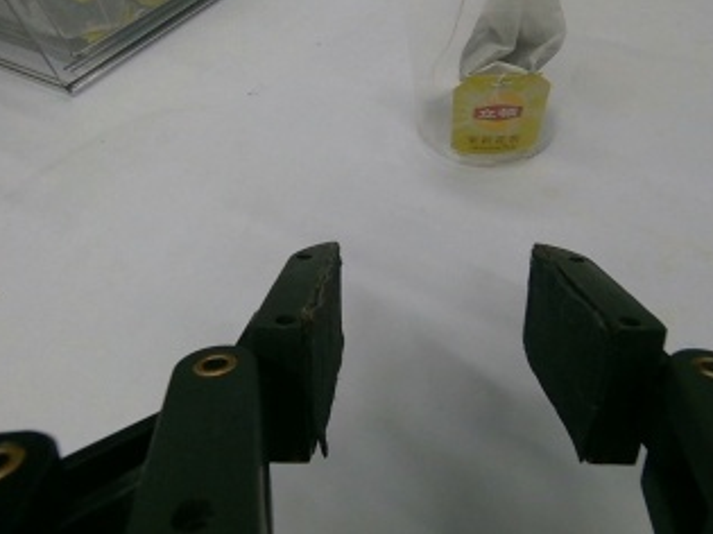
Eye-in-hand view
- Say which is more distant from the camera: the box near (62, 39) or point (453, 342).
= box near (62, 39)
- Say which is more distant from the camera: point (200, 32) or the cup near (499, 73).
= point (200, 32)
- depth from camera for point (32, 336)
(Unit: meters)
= 0.143
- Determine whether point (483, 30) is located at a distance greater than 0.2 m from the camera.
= no
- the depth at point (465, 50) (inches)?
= 5.2
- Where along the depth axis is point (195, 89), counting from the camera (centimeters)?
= 21.1
